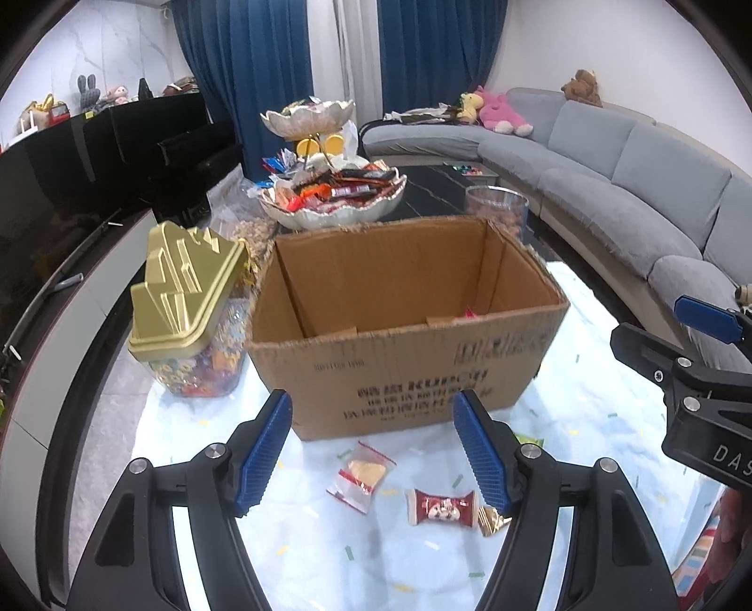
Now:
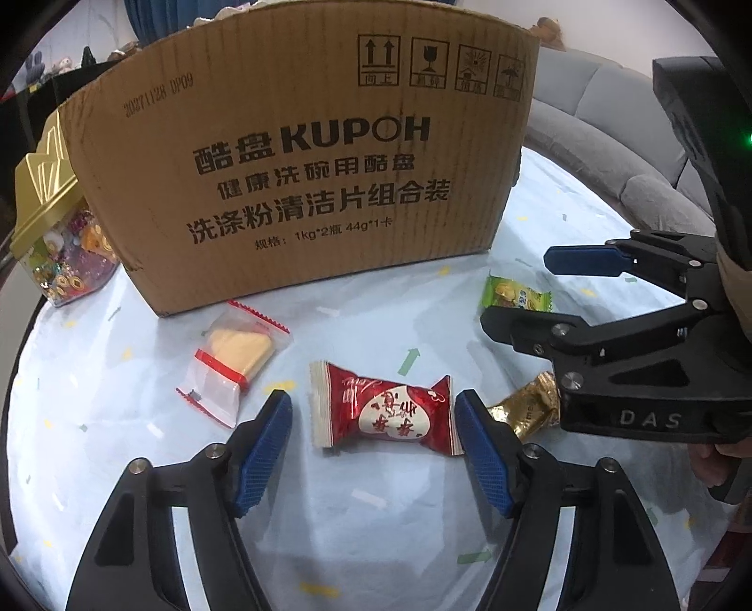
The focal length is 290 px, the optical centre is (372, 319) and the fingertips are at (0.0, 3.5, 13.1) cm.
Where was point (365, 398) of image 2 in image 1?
[432, 504]
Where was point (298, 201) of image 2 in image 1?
[410, 405]
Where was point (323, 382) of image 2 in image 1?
[413, 497]
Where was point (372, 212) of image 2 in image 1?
[448, 405]
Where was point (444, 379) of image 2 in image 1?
[471, 493]
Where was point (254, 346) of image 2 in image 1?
[377, 471]
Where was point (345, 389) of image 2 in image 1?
[423, 501]
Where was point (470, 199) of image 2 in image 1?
[505, 392]
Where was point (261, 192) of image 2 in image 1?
[391, 403]
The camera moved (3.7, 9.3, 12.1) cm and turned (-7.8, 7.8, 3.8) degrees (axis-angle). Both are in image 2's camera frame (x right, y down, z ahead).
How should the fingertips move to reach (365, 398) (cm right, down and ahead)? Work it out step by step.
In image 1: (432, 504)
Lens distortion: too large to triangulate
Estimated depth ≈ 10.9 cm
Right of the camera = (x - centre x) · depth / focal length = (365 - 372) · 10.9 / 290 = -0.3 cm
Down from the camera = (y - centre y) · depth / focal length = (398 - 319) · 10.9 / 290 = 3.0 cm
Offset = (right, down, depth) - fingertips = (-0.3, 3.0, 10.9) - (0.0, 3.5, 13.1) = (-0.3, -0.5, -2.2) cm
Between the fingers? yes
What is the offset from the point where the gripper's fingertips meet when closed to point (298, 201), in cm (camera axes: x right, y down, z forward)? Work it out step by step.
In image 1: (410, 405)
Lens distortion: too large to triangulate
Estimated depth ≈ 12.4 cm
Right of the camera ≈ -3.4 cm
Down from the camera ≈ -5.5 cm
Offset = (right, down, depth) - fingertips = (-3.4, -5.5, 12.4) - (0.0, 3.5, 13.1) = (-3.4, -9.0, -0.7) cm
Between the fingers? no
